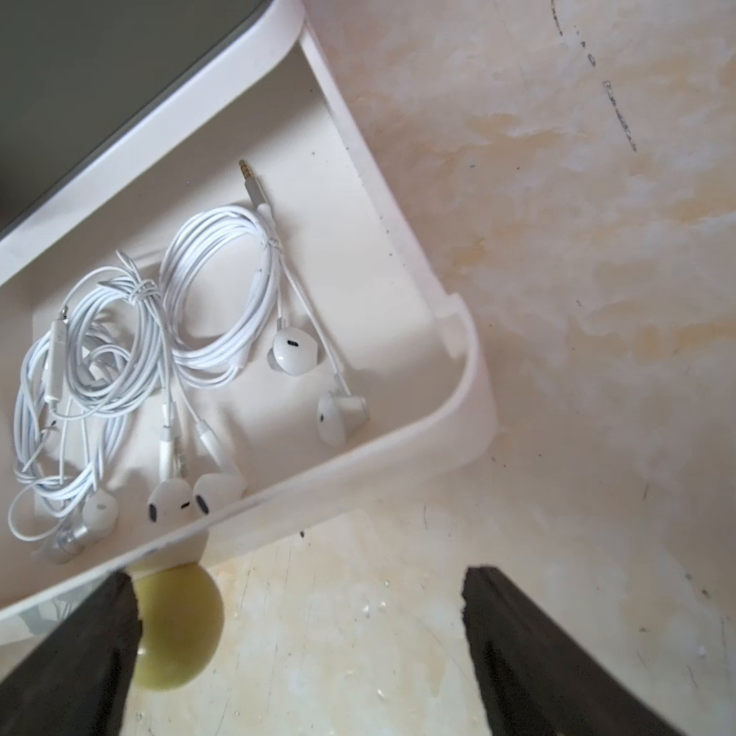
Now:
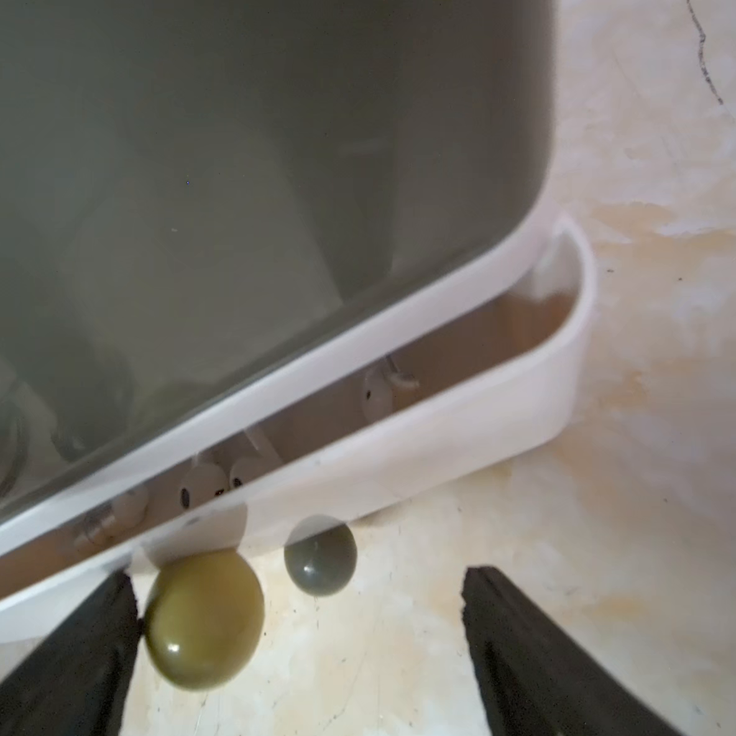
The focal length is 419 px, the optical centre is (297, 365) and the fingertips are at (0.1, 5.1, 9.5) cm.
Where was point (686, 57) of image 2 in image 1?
[542, 1]
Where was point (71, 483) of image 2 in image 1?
[34, 211]
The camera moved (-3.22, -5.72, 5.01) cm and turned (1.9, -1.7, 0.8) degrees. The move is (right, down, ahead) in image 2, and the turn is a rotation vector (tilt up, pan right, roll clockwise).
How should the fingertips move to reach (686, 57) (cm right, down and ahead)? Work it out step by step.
Match in image 1: (542, 1)
Lens distortion: small
With the camera's turn undone = (542, 1) rotated by (-1.9, 1.7, -0.8) degrees = (547, 15)
Disparity in x = 547 − 686 = -139 px
Pixels from centre = 547 − 297 = 250 px
Depth = (focal length × move right − pixels from centre × move ahead) ÷ disparity = (419 × (-3.22) − 250 × 5.01) ÷ (-139) = (-1349.18 − 1252.5) ÷ (-139) = -2601.68 ÷ (-139) = 18.7 cm
Right of the camera ≈ 17.5 cm
Down from the camera ≈ -12.9 cm
From the fingertips = (right, down, depth) − fingertips = (17.5, -12.9, 18.7) − (0.1, 5.1, 9.5) = (17.4, -18.0, 9.2) cm
Would closing now pinch that exact spot? no
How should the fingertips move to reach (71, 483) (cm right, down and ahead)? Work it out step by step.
Match in image 1: (34, 211)
Lens distortion: small, but non-square pixels can throw off triangulation
Depth by eye ≈ 7.7 cm
Right of the camera ≈ -4.1 cm
Down from the camera ≈ 2.0 cm
From the fingertips = (right, down, depth) − fingertips = (-4.1, 2.0, 7.7) − (0.1, 5.1, 9.5) = (-4.2, -3.1, -1.8) cm
Would closing now pinch that exact spot? no
